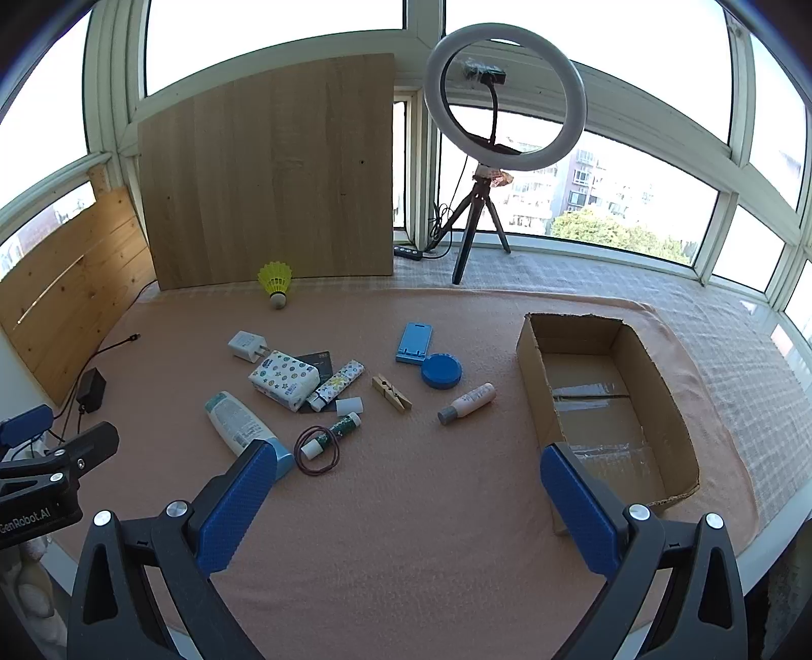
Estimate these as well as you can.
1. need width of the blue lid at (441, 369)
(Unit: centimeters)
4.9cm.
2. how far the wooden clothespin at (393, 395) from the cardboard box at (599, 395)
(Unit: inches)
10.3in.
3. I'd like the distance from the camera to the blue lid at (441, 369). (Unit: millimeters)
373mm.
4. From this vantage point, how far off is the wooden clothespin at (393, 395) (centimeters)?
35.2cm.
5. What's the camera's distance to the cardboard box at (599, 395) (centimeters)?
34.7cm.
